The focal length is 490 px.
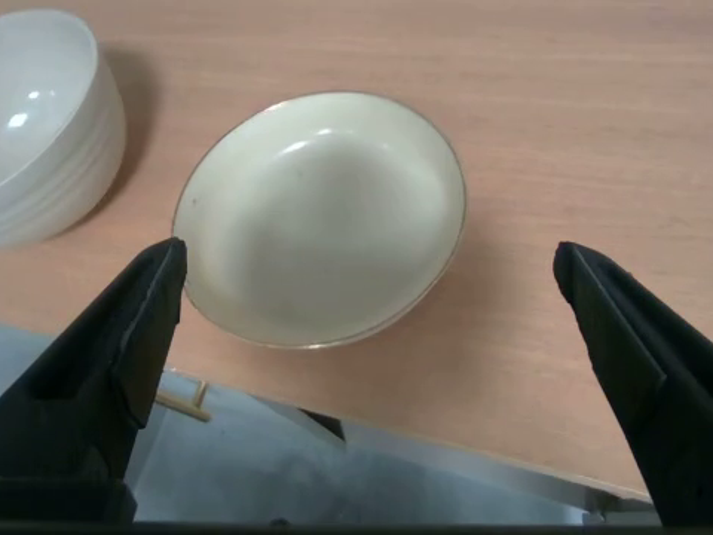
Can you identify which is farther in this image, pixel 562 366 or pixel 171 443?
pixel 171 443

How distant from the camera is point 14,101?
34.7 centimetres

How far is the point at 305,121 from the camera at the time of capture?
0.991 ft

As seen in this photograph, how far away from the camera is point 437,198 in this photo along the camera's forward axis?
268mm

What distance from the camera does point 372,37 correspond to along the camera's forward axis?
1.237 feet

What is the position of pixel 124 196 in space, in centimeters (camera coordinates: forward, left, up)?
(32.7, 15.8, 4.8)

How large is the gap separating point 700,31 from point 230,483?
99.9 centimetres

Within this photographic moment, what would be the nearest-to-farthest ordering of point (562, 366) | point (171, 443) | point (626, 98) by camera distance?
point (562, 366) < point (626, 98) < point (171, 443)

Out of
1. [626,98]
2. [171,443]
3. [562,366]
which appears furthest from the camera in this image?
[171,443]

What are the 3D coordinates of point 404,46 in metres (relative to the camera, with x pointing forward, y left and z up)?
(0.364, -0.036, 0.164)

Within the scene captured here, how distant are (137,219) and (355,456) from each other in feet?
2.464

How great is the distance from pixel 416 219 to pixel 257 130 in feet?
0.370

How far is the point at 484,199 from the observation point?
0.276 metres

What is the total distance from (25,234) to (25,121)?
12.9 cm

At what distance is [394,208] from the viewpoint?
0.927 ft

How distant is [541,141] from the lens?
0.292 meters

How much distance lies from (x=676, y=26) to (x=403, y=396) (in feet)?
1.004

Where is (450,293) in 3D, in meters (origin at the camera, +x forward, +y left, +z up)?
(0.248, -0.047, -0.013)

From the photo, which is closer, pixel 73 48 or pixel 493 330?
pixel 493 330

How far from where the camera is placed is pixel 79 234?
1.032ft

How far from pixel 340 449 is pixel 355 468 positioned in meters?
0.046

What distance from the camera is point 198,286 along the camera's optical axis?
0.252m

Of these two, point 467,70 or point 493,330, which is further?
point 467,70
